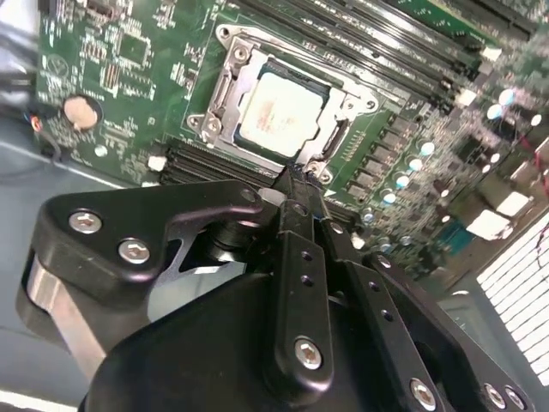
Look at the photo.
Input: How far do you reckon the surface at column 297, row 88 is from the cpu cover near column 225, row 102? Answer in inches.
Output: 1.7 inches
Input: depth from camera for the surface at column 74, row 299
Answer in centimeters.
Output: 6.6 centimeters
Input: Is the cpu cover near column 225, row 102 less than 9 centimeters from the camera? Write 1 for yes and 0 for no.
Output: 0
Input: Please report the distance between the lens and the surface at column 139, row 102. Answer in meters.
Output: 0.210 meters
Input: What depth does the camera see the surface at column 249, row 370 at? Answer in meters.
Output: 0.062 meters
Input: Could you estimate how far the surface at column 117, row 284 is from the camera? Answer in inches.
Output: 2.5 inches
